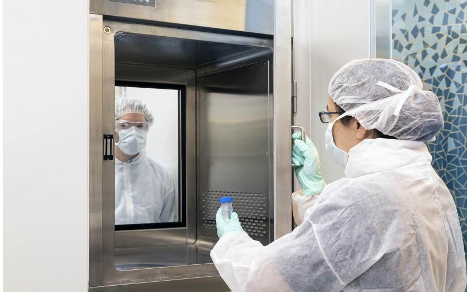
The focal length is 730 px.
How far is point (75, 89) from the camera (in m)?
1.794
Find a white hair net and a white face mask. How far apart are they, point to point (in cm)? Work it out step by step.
White hair net: at (387, 98), depth ≈ 161.5 cm
White face mask: at (332, 146), depth ≈ 173.2 cm
Difference in the image plane ≈ 15.1 cm
Depth difference = 173.2 − 161.5 = 11.7 cm
Distance = √(difference in the image plane² + depth difference²) = √(15.1² + 11.7²) = 19.1 cm
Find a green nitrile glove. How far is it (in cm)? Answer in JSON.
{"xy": [307, 166], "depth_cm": 203.4}
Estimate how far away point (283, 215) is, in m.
2.009
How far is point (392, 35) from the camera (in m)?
2.055
